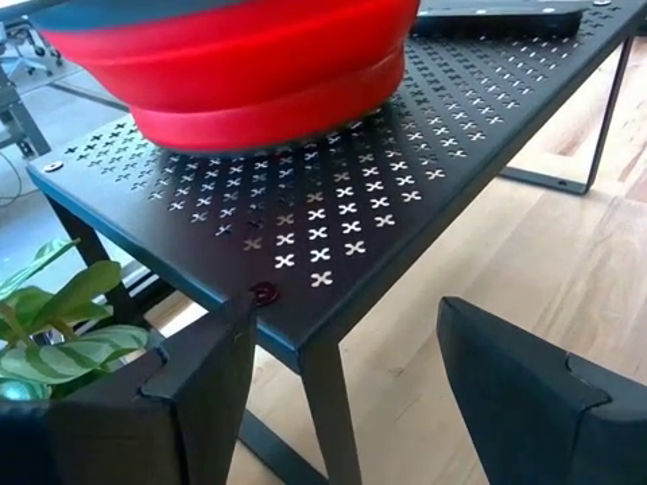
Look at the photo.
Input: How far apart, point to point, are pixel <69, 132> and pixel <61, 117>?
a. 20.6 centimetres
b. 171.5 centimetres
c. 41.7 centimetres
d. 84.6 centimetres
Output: c. 41.7 centimetres
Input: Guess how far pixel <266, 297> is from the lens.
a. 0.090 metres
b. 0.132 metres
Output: b. 0.132 metres
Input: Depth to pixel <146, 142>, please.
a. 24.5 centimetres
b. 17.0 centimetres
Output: a. 24.5 centimetres
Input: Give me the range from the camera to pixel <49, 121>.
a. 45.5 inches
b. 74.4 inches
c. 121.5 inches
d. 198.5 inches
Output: c. 121.5 inches
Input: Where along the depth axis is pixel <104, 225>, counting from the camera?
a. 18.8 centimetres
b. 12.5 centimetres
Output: a. 18.8 centimetres
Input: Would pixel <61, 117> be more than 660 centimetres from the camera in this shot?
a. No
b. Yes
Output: a. No
